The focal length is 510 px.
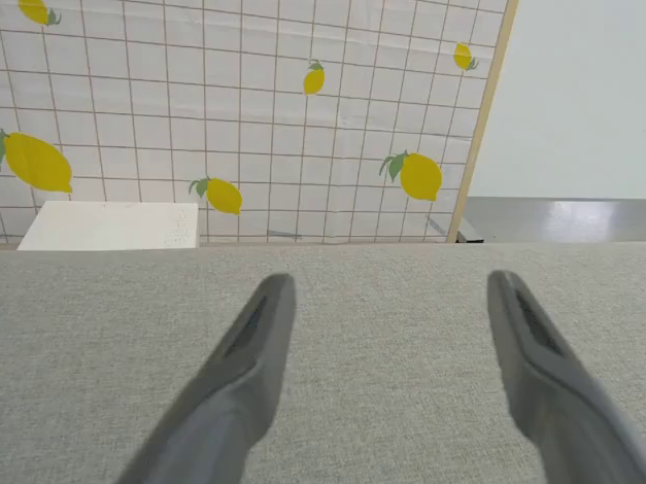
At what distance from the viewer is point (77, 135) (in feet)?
2.46

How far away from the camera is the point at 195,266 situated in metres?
0.32

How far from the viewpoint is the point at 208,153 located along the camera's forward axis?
79.5cm

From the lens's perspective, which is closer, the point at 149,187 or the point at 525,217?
the point at 149,187

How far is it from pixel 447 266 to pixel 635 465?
287 mm

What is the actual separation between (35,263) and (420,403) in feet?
0.79

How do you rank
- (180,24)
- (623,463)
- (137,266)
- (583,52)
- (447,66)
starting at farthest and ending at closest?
(583,52) → (447,66) → (180,24) → (137,266) → (623,463)

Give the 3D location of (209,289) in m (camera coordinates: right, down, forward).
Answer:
(-0.065, 0.027, 0.295)

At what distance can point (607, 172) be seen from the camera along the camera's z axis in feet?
3.82

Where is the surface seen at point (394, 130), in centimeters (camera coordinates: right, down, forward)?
(11.7, -18.5, 82.3)

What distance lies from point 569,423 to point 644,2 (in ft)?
3.92

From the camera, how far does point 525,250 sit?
0.38m

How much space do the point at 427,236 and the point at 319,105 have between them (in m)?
0.32

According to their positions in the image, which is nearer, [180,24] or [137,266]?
[137,266]

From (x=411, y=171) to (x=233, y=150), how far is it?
0.30 m

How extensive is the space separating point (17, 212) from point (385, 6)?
63.1 centimetres

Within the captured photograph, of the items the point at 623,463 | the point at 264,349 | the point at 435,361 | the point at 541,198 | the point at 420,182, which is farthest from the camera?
the point at 541,198

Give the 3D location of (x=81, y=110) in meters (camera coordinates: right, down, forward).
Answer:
(-0.335, -0.184, 0.732)

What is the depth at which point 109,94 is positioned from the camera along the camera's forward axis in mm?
727

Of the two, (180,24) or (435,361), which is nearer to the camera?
(435,361)

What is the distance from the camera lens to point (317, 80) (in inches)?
30.03

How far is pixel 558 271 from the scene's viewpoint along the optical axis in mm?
352

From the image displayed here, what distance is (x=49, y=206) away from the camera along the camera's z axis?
78.6cm
